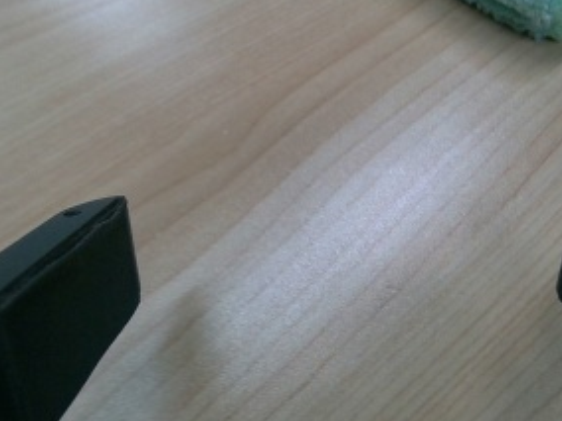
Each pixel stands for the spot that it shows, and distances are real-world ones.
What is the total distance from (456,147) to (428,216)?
27 mm

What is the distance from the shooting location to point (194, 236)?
0.419 feet

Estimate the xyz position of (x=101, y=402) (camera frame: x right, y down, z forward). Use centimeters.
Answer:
(-4.4, 4.8, 11.0)

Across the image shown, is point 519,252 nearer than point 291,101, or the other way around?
point 519,252

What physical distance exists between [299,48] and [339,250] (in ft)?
0.264

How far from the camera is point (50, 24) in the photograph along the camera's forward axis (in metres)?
0.173

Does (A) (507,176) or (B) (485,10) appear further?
(B) (485,10)

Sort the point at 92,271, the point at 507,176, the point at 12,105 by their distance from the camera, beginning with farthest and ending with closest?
1. the point at 12,105
2. the point at 507,176
3. the point at 92,271

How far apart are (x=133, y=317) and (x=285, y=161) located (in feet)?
0.207

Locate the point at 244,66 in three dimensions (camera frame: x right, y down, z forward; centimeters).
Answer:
(-1.3, -5.2, 15.7)

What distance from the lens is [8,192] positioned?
140 mm

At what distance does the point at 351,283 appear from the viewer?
4.61 inches

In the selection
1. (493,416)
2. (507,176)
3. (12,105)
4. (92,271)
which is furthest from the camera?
(12,105)

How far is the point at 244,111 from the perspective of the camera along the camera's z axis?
0.147 m

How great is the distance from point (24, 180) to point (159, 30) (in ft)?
0.240

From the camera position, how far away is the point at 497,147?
0.133m

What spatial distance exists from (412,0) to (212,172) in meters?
0.107

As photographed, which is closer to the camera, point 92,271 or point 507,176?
point 92,271

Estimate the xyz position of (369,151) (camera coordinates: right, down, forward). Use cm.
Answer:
(2.8, -1.9, 13.6)

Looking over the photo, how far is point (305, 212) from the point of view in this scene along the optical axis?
0.128 metres

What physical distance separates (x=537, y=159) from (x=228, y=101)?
0.339 ft

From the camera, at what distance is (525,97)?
141mm

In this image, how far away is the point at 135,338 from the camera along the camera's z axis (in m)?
0.116
